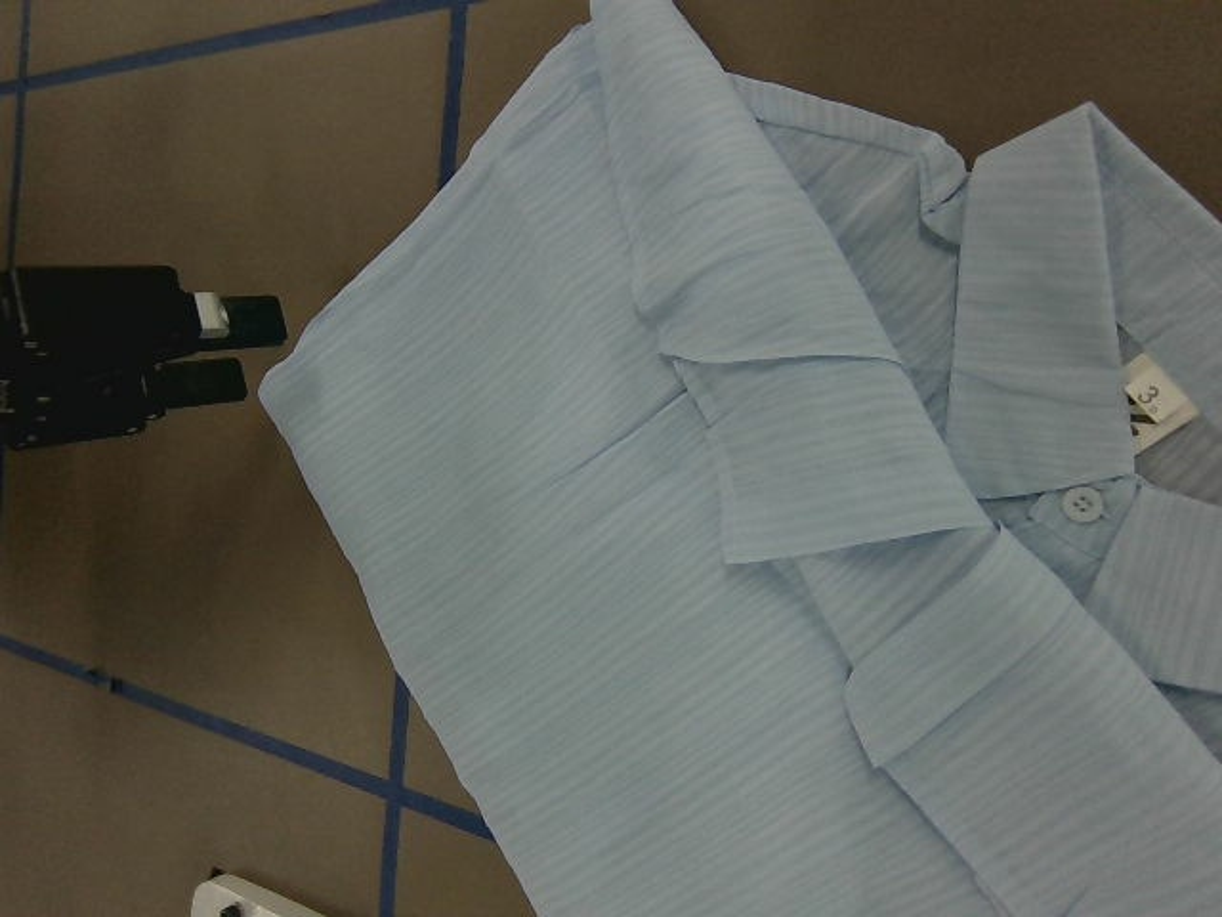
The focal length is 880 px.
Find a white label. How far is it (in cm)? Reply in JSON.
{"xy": [1159, 409], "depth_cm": 28.3}
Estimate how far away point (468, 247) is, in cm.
41.0
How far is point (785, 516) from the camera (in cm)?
33.2
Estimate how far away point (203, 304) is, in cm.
38.9
